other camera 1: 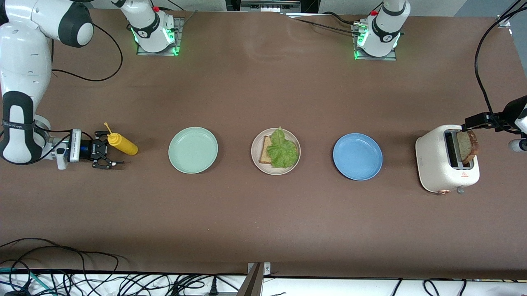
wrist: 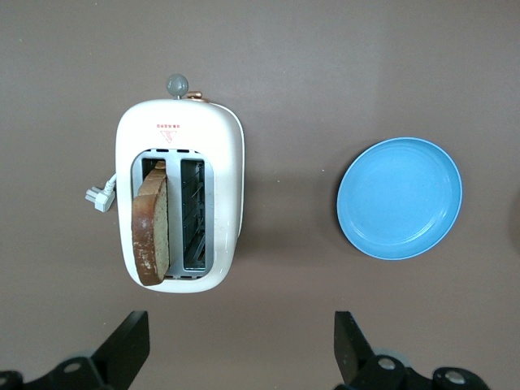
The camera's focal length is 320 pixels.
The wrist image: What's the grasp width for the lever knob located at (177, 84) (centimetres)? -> ~2.5 centimetres
